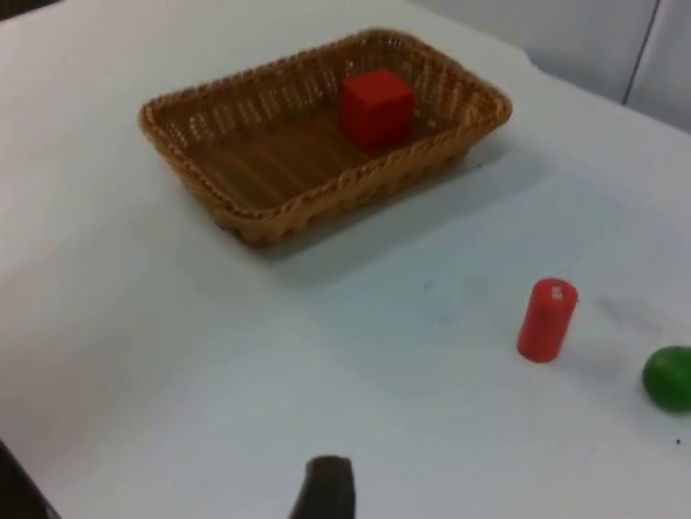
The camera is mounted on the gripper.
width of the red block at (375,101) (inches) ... 2.7
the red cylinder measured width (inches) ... 1.1
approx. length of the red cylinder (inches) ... 2.5
